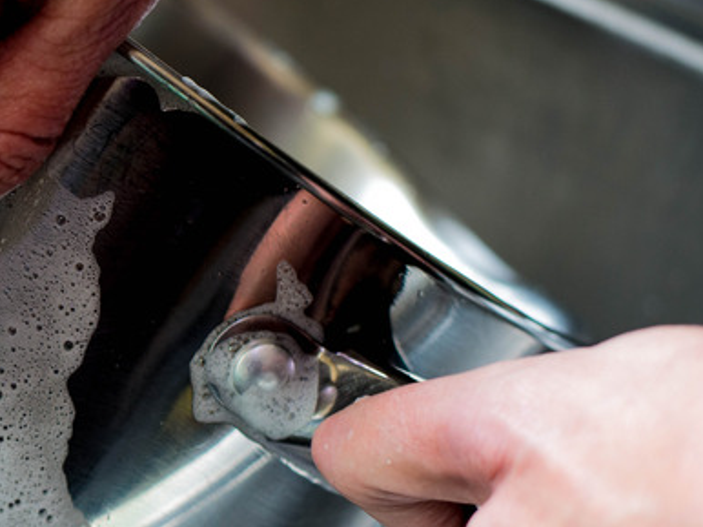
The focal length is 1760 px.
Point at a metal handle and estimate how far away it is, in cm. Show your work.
Pixel: (283, 383)
Edge pixels: (201, 367), (412, 380)
Size in pixels = √((412 − 201)² + (380 − 367)²) = 211 px
Actual size ≈ 4.3 cm
Distance from the camera = focal length × actual size ÷ size in pixels = 1760 × 4.3 ÷ 211 = 35.9 cm
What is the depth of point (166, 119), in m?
0.343
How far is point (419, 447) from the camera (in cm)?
33.8
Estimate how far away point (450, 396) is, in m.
0.332
